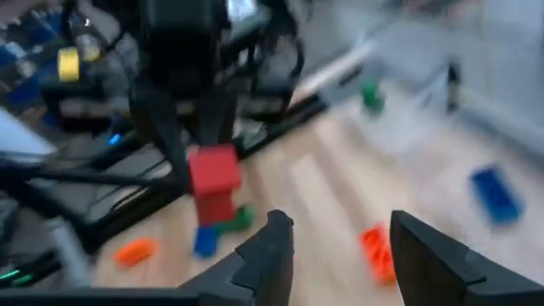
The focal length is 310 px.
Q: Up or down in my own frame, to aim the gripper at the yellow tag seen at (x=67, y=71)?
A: up
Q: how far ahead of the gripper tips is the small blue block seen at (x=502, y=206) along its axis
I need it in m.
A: 0.196
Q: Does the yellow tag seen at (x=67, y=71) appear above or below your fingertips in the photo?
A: above
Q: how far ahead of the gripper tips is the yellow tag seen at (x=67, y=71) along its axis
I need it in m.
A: 0.123
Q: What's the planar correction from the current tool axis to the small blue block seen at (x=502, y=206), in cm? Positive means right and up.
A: 18.9, -8.8
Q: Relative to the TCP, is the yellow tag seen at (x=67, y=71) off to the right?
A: no
